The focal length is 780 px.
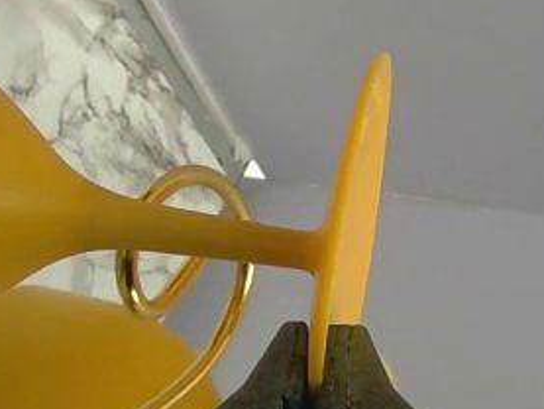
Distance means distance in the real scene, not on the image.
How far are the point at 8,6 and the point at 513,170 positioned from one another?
0.354 meters

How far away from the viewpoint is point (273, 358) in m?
0.119

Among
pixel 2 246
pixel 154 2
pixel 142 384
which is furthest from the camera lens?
pixel 154 2

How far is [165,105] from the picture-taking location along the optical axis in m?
0.580

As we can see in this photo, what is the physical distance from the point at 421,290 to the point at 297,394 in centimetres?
50.8

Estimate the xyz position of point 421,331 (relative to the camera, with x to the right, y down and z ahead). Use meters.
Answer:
(0.113, 0.096, 0.575)

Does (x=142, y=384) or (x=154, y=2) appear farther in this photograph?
(x=154, y=2)

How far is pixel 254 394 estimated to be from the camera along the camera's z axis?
0.338 feet

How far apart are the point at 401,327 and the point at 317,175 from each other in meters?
0.166

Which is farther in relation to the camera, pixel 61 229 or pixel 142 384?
pixel 142 384

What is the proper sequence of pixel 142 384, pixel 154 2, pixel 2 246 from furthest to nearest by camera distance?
1. pixel 154 2
2. pixel 142 384
3. pixel 2 246

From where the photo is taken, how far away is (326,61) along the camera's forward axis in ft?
1.814

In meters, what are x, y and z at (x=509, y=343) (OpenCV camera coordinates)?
(0.172, 0.100, 0.543)

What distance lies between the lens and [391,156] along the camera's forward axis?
2.012 ft

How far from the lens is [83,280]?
1.731 ft

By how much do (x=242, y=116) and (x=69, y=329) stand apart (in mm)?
367

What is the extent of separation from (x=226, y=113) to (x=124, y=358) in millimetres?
378

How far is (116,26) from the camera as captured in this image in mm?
526

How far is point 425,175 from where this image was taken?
618 millimetres

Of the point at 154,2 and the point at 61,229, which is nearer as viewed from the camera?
the point at 61,229

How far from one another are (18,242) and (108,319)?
181mm

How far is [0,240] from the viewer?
139 millimetres

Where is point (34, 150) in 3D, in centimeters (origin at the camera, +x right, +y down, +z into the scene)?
(-4.3, -1.0, 14.5)
